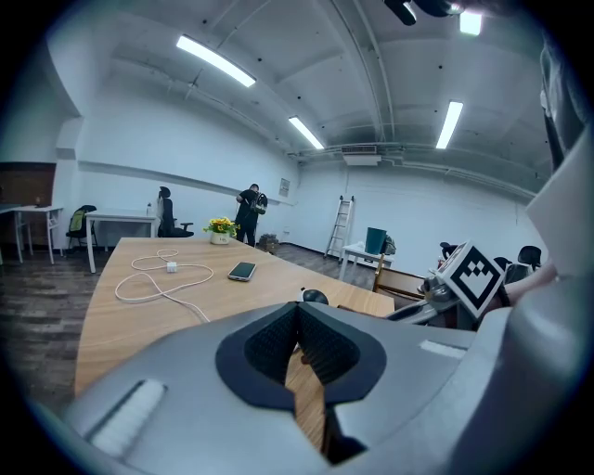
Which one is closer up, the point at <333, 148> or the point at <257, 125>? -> The point at <257, 125>
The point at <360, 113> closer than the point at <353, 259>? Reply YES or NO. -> YES
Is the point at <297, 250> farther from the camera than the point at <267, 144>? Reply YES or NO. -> YES
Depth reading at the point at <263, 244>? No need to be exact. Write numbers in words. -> Three hundred ninety-four centimetres
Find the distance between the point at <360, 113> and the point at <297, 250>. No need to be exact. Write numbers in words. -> Three hundred ninety-four centimetres
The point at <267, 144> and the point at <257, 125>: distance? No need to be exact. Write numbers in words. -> Eighty centimetres
